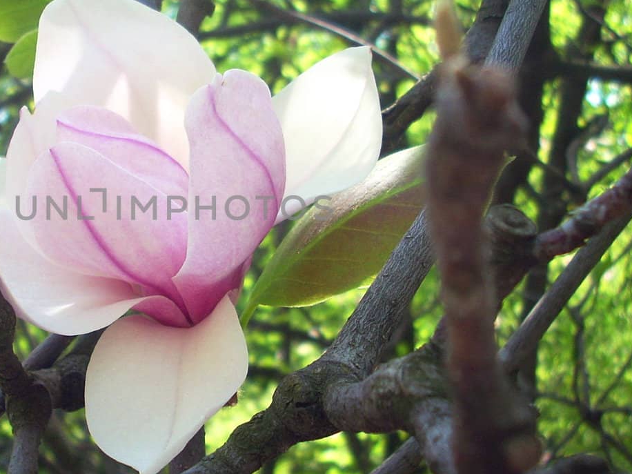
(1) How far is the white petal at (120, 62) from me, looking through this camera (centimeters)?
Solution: about 48.1 centimeters
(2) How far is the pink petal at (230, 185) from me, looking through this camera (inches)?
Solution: about 16.4 inches
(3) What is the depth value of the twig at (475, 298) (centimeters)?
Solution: about 27.7 centimeters
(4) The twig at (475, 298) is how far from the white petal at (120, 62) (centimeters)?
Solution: about 22.9 centimeters
